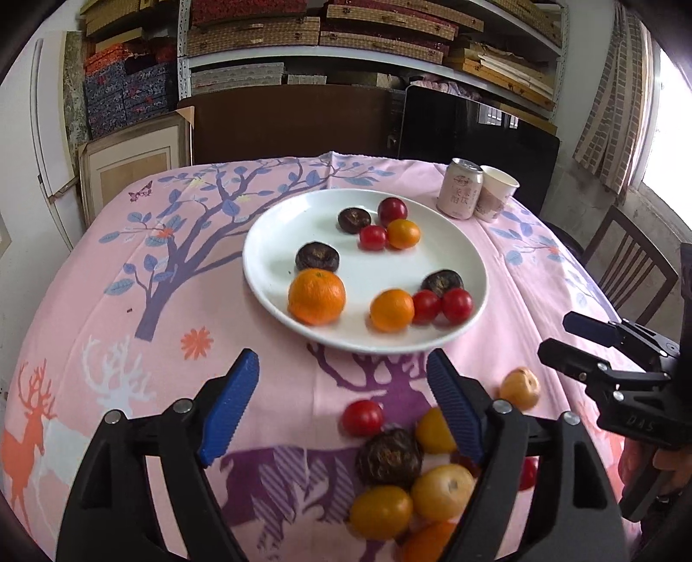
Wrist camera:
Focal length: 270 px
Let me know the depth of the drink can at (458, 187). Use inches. 14.3
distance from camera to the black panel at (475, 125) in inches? 35.1
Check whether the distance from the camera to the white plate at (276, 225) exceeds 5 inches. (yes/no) Yes
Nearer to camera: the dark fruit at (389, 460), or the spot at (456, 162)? dark fruit at (389, 460)
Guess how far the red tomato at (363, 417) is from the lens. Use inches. 5.9
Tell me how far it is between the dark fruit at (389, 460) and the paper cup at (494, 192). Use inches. 15.9
